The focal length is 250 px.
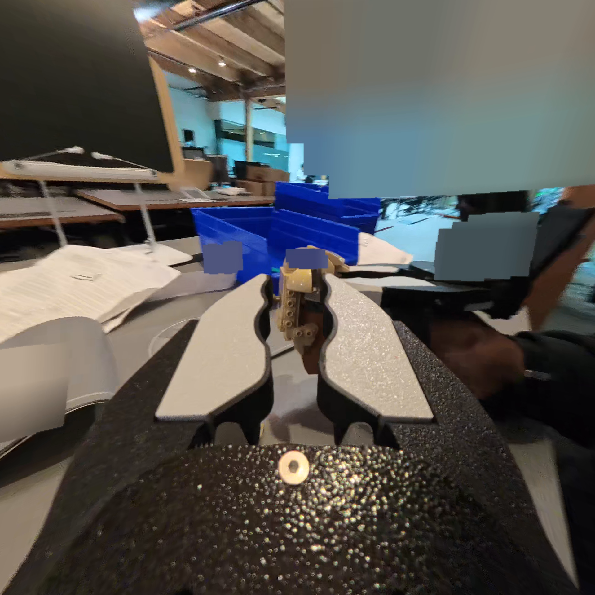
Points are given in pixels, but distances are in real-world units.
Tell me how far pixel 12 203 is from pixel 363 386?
89.31 inches

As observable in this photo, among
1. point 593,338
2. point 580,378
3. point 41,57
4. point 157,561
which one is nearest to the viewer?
point 157,561

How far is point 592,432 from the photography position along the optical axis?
0.618ft

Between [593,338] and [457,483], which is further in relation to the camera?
[593,338]

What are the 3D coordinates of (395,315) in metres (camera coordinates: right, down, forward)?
(0.070, 0.013, 0.178)

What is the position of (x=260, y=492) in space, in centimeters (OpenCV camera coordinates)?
(-0.7, 3.6, 4.5)

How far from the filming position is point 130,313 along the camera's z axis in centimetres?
33.3

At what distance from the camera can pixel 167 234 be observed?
1879mm

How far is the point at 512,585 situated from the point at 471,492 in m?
0.01

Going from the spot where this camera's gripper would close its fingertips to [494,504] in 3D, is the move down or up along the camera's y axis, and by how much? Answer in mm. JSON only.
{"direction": "down", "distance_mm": 50}

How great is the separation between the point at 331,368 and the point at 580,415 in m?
0.24

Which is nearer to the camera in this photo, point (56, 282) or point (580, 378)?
point (580, 378)

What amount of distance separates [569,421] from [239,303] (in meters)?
0.27

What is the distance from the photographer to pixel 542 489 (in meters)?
0.18

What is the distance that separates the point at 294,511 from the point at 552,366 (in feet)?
0.82

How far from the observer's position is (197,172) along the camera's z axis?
1.89m

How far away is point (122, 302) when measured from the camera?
1.042ft

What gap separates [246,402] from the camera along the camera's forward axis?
0.07 metres

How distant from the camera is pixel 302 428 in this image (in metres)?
0.21

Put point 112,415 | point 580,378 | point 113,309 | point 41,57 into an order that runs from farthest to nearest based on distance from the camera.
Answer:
point 41,57 > point 113,309 > point 580,378 > point 112,415

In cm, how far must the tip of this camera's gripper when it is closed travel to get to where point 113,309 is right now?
28.1

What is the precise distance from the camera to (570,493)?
0.18m

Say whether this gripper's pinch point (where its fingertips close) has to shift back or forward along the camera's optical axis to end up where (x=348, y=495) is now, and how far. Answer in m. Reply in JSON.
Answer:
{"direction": "back", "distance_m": 0.098}

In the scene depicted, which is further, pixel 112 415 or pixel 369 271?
pixel 369 271

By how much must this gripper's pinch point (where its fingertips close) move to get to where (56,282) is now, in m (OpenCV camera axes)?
(-0.307, -0.008, 0.176)

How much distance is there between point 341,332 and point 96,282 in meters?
0.36

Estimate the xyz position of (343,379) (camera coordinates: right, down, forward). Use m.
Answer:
(0.013, 0.023, 0.071)
